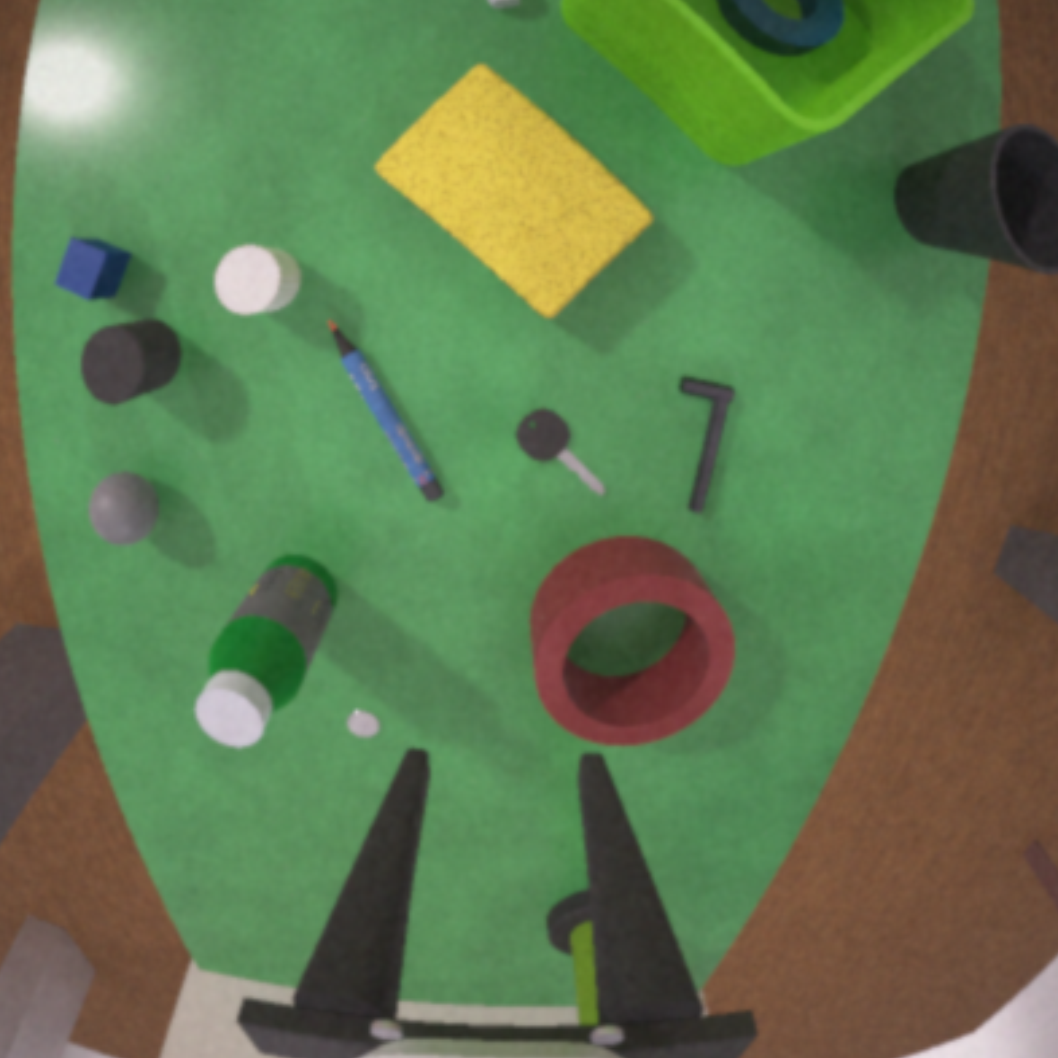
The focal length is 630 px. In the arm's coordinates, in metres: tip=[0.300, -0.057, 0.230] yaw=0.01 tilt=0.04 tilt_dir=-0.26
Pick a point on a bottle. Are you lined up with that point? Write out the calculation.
Bottle: pixel (267, 650)
Where the gripper would land: (497, 515)
Offset right in the picture: about -0.099 m
Offset up in the picture: about -0.029 m
Picture right, in the arm's axes = (cos(yaw), sin(yaw)) = (cos(0.01), sin(0.01)) = (1.000, 0.010)
Picture up, in the arm's axes = (-sin(yaw), cos(yaw)) = (-0.010, 1.000)
Move = offset right * picture right + offset up * picture up = -0.099 * (1.000, 0.010) + (-0.029) * (-0.010, 1.000) = (-0.099, -0.030) m
New position = tip + move = (0.300, -0.057) + (-0.099, -0.030) = (0.201, -0.087) m
Distance to move = sqrt((-0.099)^2 + (-0.030)^2) = 0.103 m
Lined up (within 0.02 m)? 0.103 >= 0.02, so no
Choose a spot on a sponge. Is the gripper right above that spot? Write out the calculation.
Sponge: pixel (515, 189)
Where the gripper would land: (497, 515)
Offset right in the picture: about 0.006 m
Offset up in the picture: about 0.158 m
Picture right, in the arm's axes = (cos(yaw), sin(yaw)) = (cos(0.01), sin(0.01)) = (1.000, 0.010)
Picture up, in the arm's axes = (-sin(yaw), cos(yaw)) = (-0.010, 1.000)
Move = offset right * picture right + offset up * picture up = 0.006 * (1.000, 0.010) + 0.158 * (-0.010, 1.000) = (0.004, 0.158) m
New position = tip + move = (0.300, -0.057) + (0.004, 0.158) = (0.304, 0.101) m
Distance to move = sqrt(0.004^2 + 0.158^2) = 0.158 m
Lined up (within 0.02 m)? 0.158 >= 0.02, so no
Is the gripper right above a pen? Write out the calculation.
Pen: pixel (389, 418)
Where the gripper would land: (497, 515)
Offset right in the picture: about -0.052 m
Offset up in the picture: about 0.053 m
Picture right, in the arm's axes = (cos(yaw), sin(yaw)) = (cos(0.01), sin(0.01)) = (1.000, 0.010)
Picture up, in the arm's axes = (-sin(yaw), cos(yaw)) = (-0.010, 1.000)
Move = offset right * picture right + offset up * picture up = -0.052 * (1.000, 0.010) + 0.053 * (-0.010, 1.000) = (-0.053, 0.052) m
New position = tip + move = (0.300, -0.057) + (-0.053, 0.052) = (0.247, -0.005) m
Distance to move = sqrt((-0.053)^2 + 0.052^2) = 0.074 m
Lined up (within 0.02 m)? 0.074 >= 0.02, so no
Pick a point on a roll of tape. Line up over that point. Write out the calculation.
Roll of tape: pixel (652, 687)
Where the gripper would land: (497, 515)
Offset right in the picture: about 0.089 m
Offset up in the picture: about -0.096 m
Picture right, in the arm's axes = (cos(yaw), sin(yaw)) = (cos(0.01), sin(0.01)) = (1.000, 0.010)
Picture up, in the arm's axes = (-sin(yaw), cos(yaw)) = (-0.010, 1.000)
Move = offset right * picture right + offset up * picture up = 0.089 * (1.000, 0.010) + (-0.096) * (-0.010, 1.000) = (0.090, -0.095) m
New position = tip + move = (0.300, -0.057) + (0.090, -0.095) = (0.390, -0.152) m
Distance to move = sqrt(0.090^2 + (-0.095)^2) = 0.131 m
Lined up before moving (within 0.02 m)? 0.131 >= 0.02, so no
